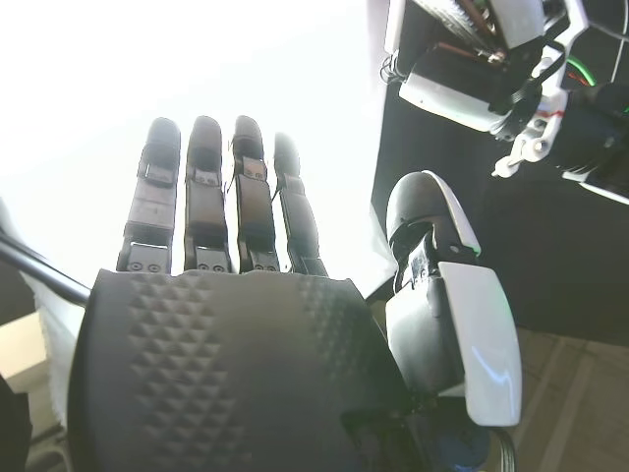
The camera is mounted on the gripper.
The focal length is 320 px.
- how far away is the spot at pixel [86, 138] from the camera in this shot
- approximately 33.0 centimetres
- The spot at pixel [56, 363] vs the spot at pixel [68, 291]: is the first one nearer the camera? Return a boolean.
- false
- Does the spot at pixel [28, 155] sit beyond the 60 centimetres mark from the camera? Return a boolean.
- false
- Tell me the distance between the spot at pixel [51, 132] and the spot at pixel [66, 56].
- approximately 7.7 centimetres
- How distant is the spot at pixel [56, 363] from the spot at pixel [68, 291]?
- approximately 15.4 centimetres
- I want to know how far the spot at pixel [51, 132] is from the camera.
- approximately 31.0 centimetres
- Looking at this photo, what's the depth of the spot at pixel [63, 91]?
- approximately 29.9 centimetres
